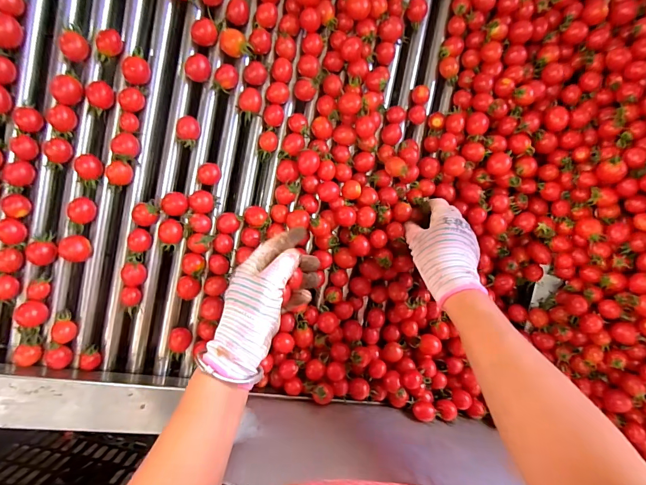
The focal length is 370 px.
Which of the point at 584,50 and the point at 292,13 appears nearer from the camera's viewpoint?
the point at 292,13

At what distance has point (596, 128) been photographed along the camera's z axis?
50.2 centimetres

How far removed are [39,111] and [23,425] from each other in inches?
13.82

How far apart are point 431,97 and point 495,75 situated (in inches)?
3.56

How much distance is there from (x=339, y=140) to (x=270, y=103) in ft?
0.320

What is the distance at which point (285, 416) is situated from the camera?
0.469 metres

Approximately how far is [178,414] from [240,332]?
0.086 m

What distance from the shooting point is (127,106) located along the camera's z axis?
1.352 ft

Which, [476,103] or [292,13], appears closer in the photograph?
[292,13]

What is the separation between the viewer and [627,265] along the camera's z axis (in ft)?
1.561

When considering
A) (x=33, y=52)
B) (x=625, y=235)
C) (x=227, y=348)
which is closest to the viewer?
(x=227, y=348)

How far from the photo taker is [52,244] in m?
0.416

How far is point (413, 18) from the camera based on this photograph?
19.21 inches

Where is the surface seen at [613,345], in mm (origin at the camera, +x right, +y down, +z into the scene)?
(389, 138, 490)

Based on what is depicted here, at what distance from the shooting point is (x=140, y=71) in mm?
412

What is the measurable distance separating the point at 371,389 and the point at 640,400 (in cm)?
34.3

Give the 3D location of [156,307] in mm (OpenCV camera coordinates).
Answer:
(-211, 82, 463)

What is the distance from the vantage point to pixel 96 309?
45.0 cm

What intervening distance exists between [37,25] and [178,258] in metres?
0.293

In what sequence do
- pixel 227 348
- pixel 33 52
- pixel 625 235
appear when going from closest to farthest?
pixel 227 348 → pixel 33 52 → pixel 625 235

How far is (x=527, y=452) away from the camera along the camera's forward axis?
316 mm

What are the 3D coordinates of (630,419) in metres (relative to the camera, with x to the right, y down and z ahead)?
(0.416, 0.239, 0.495)

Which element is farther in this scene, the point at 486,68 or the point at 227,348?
the point at 486,68
